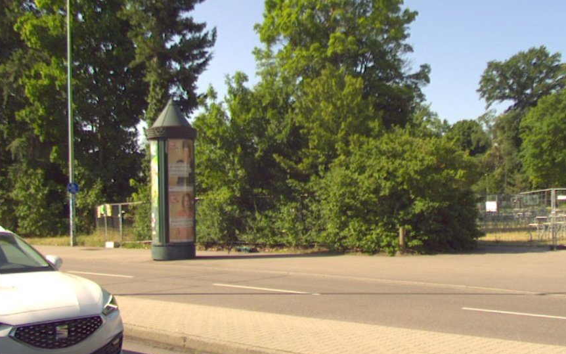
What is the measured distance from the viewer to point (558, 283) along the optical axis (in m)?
14.4

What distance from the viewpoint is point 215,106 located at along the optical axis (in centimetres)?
2501

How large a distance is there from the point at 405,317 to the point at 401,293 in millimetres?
3294

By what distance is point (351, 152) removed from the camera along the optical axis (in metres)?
23.3

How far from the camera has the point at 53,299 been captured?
5.20 metres

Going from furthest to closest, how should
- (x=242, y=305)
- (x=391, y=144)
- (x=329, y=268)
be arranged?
(x=391, y=144)
(x=329, y=268)
(x=242, y=305)

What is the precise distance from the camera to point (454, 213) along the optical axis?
21861 millimetres

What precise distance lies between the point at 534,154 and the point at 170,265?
205ft

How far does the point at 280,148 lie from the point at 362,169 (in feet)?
11.9

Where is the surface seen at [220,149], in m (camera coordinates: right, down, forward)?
(-2.46, -1.06, 26.01)

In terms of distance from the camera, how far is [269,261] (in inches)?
843

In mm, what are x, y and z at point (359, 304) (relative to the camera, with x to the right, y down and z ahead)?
(1339, 2181, 11459)

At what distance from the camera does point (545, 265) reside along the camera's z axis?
58.5 feet

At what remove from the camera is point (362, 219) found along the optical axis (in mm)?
22415

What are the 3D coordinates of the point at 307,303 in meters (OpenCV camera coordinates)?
(0.43, 2.17, 11.49)

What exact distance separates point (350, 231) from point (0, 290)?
17.7m

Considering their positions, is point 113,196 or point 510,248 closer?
point 510,248

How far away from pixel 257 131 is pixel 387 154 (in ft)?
21.1

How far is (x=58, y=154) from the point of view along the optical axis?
38.0 m

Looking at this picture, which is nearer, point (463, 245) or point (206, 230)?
point (463, 245)

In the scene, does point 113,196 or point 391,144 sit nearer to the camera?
point 391,144

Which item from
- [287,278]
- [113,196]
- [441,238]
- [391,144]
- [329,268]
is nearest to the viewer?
[287,278]

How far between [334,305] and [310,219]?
40.4 ft
